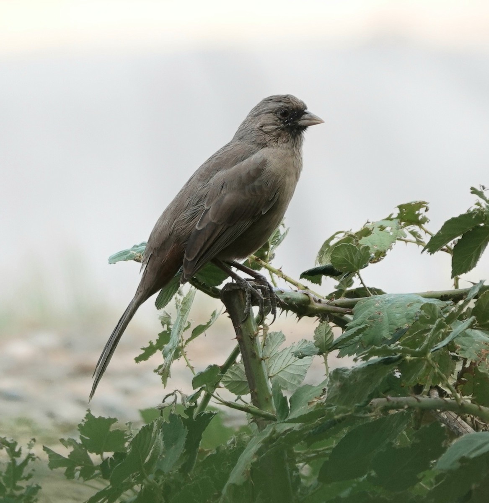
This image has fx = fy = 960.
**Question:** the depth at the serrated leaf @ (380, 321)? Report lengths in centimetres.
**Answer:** 55.6 cm

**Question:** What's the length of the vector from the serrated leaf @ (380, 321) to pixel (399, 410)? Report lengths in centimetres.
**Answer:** 7.0 cm

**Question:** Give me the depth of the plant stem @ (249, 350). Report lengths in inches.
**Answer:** 23.6 in

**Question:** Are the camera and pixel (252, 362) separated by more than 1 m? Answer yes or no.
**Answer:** no

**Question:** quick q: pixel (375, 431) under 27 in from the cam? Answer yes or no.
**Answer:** yes

